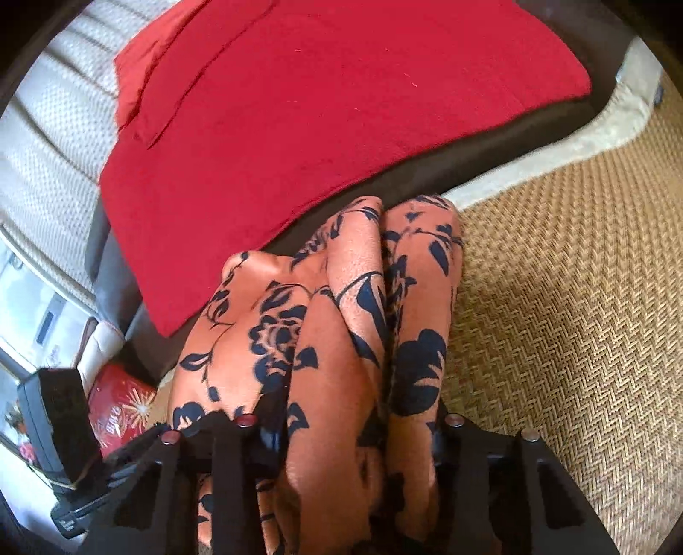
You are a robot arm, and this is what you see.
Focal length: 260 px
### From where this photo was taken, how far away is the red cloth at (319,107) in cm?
27.3cm

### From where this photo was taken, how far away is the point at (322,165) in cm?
30.3cm

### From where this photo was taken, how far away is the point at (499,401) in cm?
12.0cm

